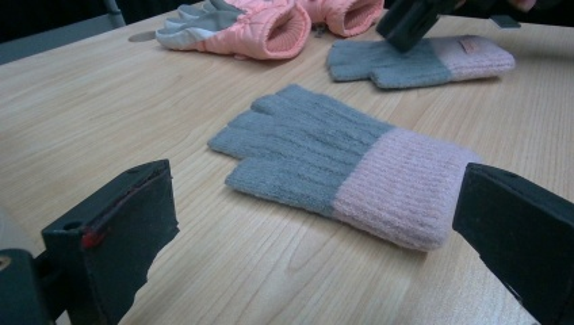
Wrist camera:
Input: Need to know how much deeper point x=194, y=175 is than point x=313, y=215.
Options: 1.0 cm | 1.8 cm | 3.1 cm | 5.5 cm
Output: 3.1 cm
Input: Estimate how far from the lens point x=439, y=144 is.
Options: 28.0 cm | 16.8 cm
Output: 16.8 cm
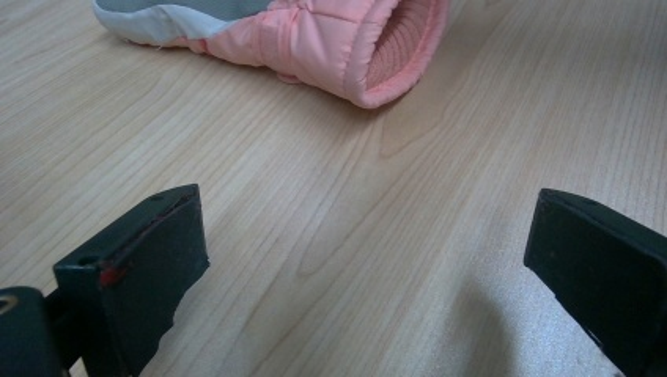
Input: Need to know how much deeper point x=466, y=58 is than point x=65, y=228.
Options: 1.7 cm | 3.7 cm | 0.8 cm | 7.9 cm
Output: 3.7 cm
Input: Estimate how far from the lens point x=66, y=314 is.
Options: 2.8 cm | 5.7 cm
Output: 5.7 cm
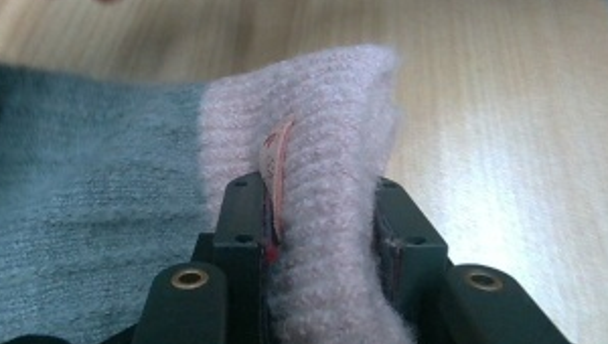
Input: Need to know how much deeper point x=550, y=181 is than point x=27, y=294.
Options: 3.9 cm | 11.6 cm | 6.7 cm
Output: 3.9 cm
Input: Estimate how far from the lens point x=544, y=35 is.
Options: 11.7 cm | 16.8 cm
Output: 16.8 cm
